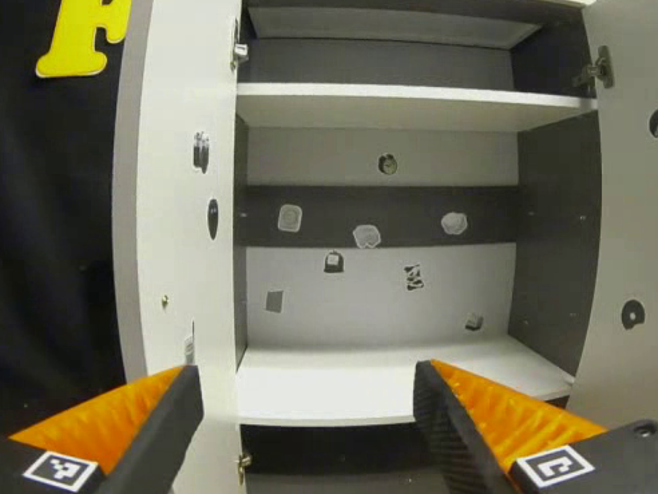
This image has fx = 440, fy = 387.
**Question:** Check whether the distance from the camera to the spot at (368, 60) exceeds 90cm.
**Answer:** No

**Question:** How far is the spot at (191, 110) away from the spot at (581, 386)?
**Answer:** About 61.6cm, straight-line.

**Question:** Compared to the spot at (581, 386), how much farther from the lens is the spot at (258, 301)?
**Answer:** by 27.8cm

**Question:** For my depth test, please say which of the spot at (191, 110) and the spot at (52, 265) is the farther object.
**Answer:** the spot at (52, 265)

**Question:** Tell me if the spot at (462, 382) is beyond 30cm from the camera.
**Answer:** No

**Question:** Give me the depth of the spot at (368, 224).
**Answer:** About 76.9cm from the camera.

